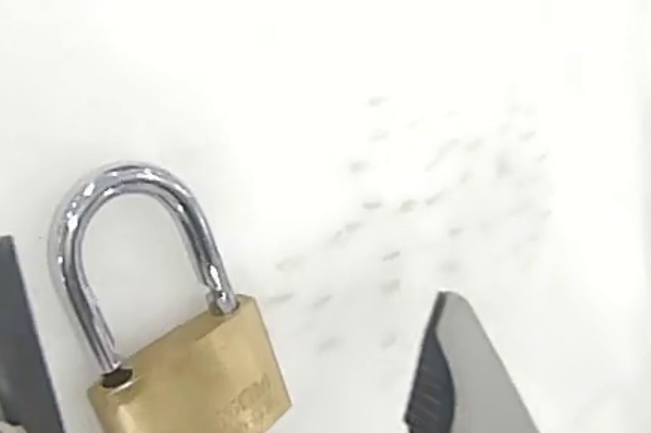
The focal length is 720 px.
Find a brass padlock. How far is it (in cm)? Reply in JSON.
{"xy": [181, 411], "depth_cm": 16.7}
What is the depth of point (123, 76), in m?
0.16
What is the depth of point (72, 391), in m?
0.16
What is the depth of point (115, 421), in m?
0.16
